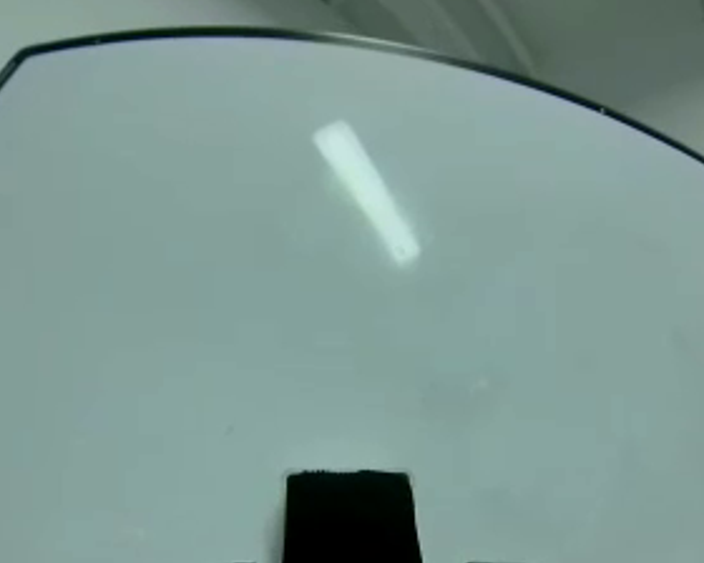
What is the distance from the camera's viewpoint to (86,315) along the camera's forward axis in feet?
0.59

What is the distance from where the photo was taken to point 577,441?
18.7cm

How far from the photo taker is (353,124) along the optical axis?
29.1 cm

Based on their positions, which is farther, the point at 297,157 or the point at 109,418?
the point at 297,157

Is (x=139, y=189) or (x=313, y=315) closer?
(x=313, y=315)

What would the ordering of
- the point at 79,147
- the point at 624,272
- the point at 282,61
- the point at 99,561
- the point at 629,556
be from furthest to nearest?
the point at 282,61
the point at 624,272
the point at 79,147
the point at 629,556
the point at 99,561

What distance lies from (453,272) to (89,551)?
245 mm

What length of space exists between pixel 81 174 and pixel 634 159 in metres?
0.51

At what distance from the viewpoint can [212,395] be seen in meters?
0.17

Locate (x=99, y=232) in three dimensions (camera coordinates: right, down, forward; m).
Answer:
(-0.148, -0.035, 0.207)

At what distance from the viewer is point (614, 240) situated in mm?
286

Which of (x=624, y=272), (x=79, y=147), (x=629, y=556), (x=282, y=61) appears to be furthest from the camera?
(x=282, y=61)

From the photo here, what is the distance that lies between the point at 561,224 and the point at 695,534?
0.25m

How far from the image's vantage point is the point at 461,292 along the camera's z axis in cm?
22.5

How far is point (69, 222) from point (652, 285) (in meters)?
0.42

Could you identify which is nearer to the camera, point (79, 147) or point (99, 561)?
point (99, 561)

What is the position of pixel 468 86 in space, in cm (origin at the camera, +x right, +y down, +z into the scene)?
(11.0, -19.3, 36.1)

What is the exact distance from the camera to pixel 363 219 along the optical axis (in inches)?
9.49

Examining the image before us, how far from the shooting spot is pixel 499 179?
29.0 cm

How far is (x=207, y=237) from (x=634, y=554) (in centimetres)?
31.7

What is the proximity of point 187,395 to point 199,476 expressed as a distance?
1.54 inches

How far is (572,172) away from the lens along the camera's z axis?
0.32 meters

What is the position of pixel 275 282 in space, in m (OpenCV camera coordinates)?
(-0.042, 0.000, 0.207)
